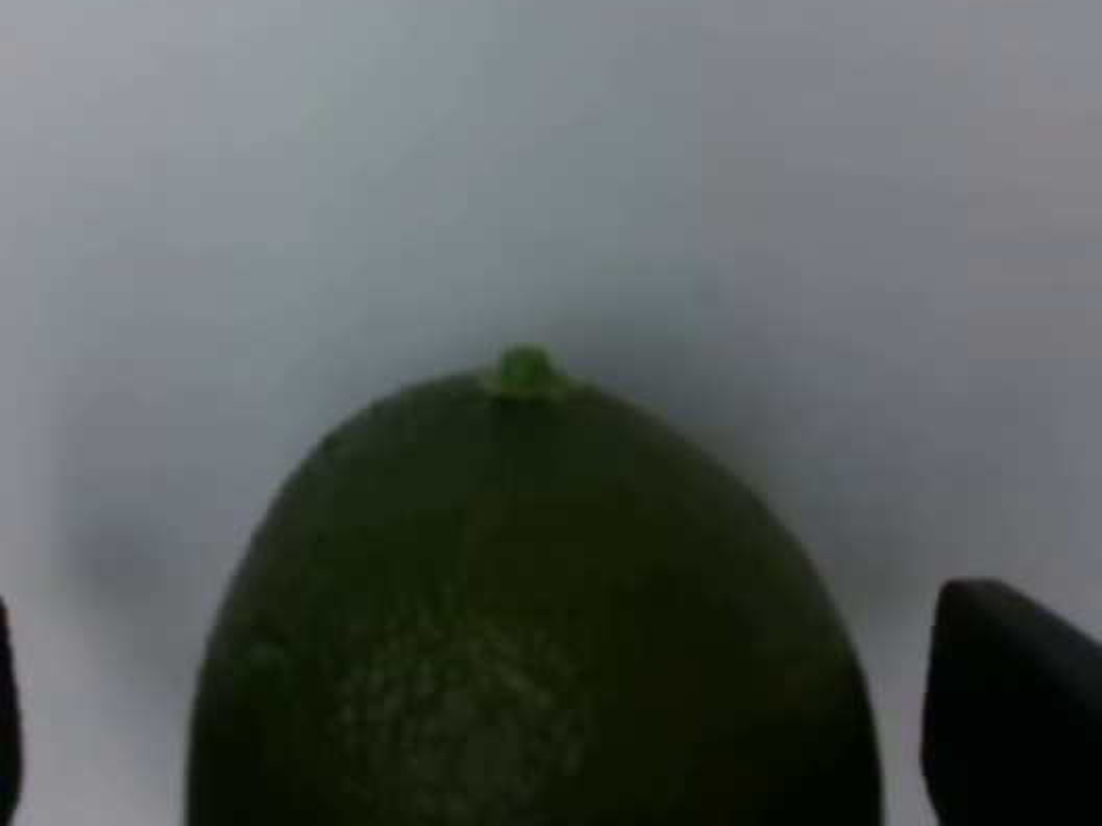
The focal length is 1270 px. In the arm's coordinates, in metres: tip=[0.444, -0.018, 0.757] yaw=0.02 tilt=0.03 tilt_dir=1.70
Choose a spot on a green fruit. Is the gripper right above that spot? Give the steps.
Green fruit: pixel (529, 628)
Spot straight below the gripper: (453, 502)
Error right in the image ≈ 0.002 m
Error up in the image ≈ 0.019 m (measured in the arm's xy plane; from this camera angle, the point appears below the landing spot)
Image right, in the arm's axes = (cos(yaw), sin(yaw)) = (cos(0.02), sin(0.02)) = (1.000, 0.020)
Image up, in the arm's axes = (-sin(yaw), cos(yaw)) = (-0.020, 1.000)
Move = error right * image right + error up * image up = 0.002 * (1.000, 0.020) + 0.019 * (-0.020, 1.000) = (0.002, 0.019) m
Goal = tip + move = (0.444, -0.018) + (0.002, 0.019) = (0.446, 0.001) m
Length of the move = sqrt(0.002^2 + 0.019^2) = 0.019 m
Lined up (within 0.02 m)? 0.019 < 0.02, so yes
